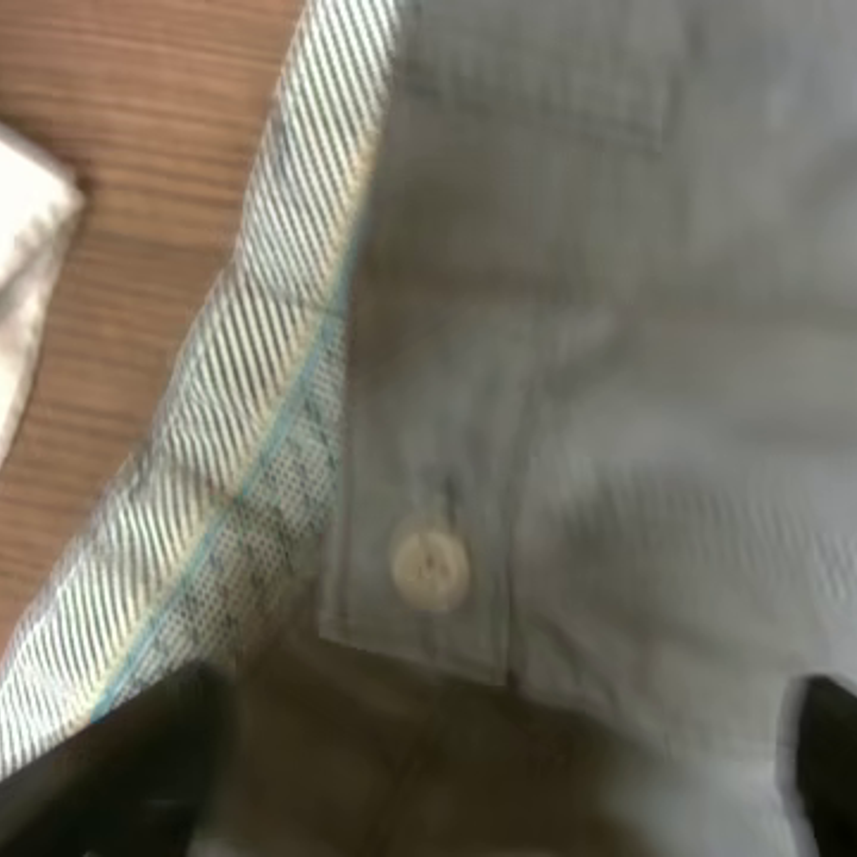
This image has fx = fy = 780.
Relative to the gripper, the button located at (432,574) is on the left.
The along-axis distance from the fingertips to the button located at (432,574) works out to 57 millimetres.
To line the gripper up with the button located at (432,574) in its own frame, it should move 15 millimetres left and 23 millimetres down.
